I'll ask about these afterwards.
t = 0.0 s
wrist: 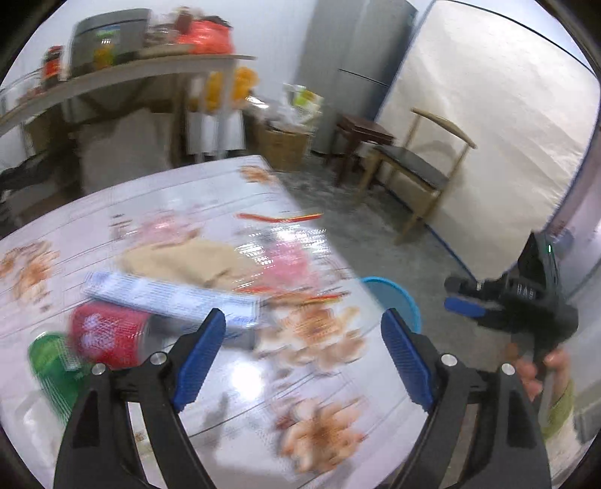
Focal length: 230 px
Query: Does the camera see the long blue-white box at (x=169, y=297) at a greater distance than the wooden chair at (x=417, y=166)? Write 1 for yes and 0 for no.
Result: 0
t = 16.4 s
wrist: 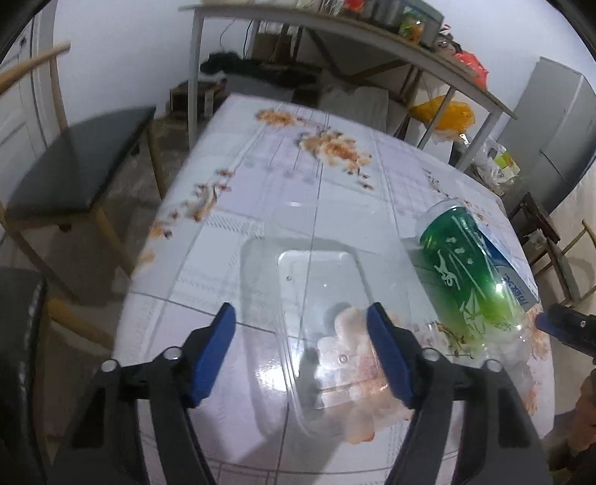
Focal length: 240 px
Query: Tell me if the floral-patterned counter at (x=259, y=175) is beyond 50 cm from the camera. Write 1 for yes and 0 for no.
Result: 0
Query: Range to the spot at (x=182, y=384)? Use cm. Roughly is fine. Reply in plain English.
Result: Looks like 6 cm.
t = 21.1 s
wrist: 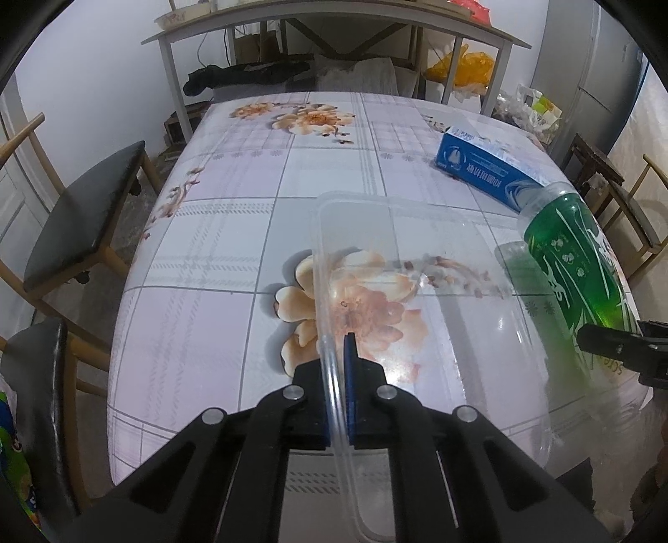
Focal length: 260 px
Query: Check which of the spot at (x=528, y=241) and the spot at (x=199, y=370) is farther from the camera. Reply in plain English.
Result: My answer is the spot at (x=528, y=241).
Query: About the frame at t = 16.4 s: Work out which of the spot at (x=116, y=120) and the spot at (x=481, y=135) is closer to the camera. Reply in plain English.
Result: Looks like the spot at (x=116, y=120).
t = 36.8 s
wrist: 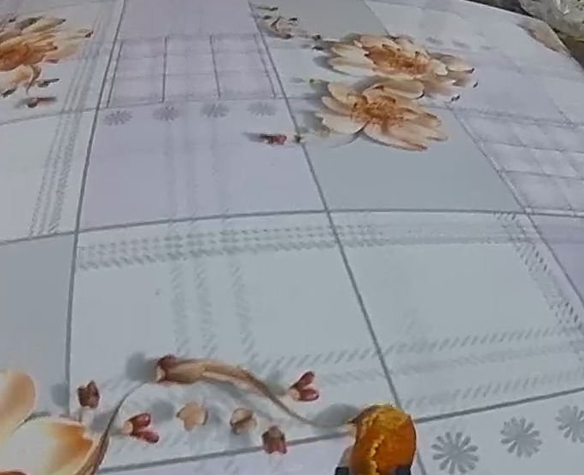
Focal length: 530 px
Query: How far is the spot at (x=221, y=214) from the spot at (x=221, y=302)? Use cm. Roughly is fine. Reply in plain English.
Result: My estimate is 4 cm.
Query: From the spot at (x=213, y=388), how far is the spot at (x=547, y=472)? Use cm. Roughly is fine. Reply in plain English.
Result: The distance is about 11 cm.
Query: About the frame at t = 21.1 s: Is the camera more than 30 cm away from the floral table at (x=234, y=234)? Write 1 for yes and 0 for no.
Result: 0
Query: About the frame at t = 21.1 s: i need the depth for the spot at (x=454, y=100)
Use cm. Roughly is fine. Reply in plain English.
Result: About 114 cm.
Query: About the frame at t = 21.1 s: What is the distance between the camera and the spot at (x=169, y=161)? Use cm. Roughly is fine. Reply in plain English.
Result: It's about 111 cm away.
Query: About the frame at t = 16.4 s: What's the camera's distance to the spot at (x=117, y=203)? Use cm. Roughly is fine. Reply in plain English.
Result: 75 cm or so.
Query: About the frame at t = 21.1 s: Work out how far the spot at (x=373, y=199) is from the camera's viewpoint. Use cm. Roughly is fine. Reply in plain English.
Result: That's 21 cm.
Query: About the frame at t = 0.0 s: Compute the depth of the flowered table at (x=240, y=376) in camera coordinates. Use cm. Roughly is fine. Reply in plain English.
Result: Depth: 20 cm.
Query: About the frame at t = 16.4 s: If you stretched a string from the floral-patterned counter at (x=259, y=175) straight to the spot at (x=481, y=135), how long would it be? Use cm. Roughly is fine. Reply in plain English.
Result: My estimate is 80 cm.
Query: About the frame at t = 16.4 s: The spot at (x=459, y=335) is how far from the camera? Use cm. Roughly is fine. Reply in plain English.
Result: 19 cm, roughly.
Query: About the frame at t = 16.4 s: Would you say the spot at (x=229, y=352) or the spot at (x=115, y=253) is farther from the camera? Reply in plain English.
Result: The spot at (x=115, y=253) sits farther back.
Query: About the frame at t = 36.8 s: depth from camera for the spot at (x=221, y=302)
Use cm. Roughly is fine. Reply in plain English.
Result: Approximately 17 cm.
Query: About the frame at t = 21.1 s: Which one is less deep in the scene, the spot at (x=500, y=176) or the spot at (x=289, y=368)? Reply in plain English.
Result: The spot at (x=289, y=368) is nearer.
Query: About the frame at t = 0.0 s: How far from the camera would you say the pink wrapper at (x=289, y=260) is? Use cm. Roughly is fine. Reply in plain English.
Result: That's 32 cm.
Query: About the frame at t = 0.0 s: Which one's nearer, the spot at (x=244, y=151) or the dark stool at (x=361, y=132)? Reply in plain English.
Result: That would be the dark stool at (x=361, y=132).
